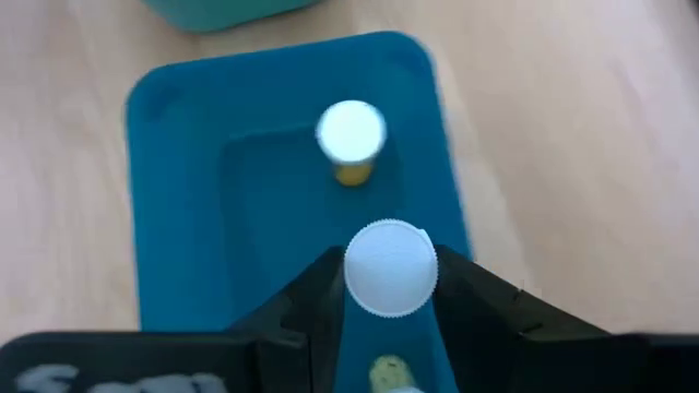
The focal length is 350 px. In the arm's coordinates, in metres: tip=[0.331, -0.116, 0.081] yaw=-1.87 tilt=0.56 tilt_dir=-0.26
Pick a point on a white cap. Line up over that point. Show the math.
White cap: pixel (389, 254)
Going straight down, the gripper lands at: (385, 257)
Gap right in the image ≈ 0.000 m
Gap up in the image ≈ 0.000 m
Image right, in the arm's axes = (cos(yaw), sin(yaw)) = (cos(-1.87), sin(-1.87)) = (-0.295, -0.956)
Image up, in the arm's axes = (-sin(yaw), cos(yaw)) = (0.956, -0.295)
Move = gap right × image right + gap up × image up = 0.000 × (-0.295, -0.956) + 0.000 × (0.956, -0.295) = (0.000, 0.000) m
New position = tip + move = (0.331, -0.116) + (0.000, 0.000) = (0.331, -0.116) m
Distance to move = √(0.000² + 0.000²) = 0.000 m
Lined up already (within 0.02 m)? 0.000 < 0.02, so yes
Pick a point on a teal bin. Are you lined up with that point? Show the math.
Teal bin: pixel (194, 15)
Going straight down, the gripper lands at: (385, 257)
Gap right in the image ≈ -0.099 m
Gap up in the image ≈ 0.133 m
Image right, in the arm's axes = (cos(yaw), sin(yaw)) = (cos(-1.87), sin(-1.87)) = (-0.295, -0.956)
Image up, in the arm's axes = (-sin(yaw), cos(yaw)) = (0.956, -0.295)
Move = gap right × image right + gap up × image up = -0.099 × (-0.295, -0.956) + 0.133 × (0.956, -0.295) = (0.156, 0.055) m
New position = tip + move = (0.331, -0.116) + (0.156, 0.055) = (0.487, -0.061) m
Distance to move = √(0.156² + 0.055²) = 0.165 m
Lined up (within 0.02 m)? 0.165 ≥ 0.02, so no
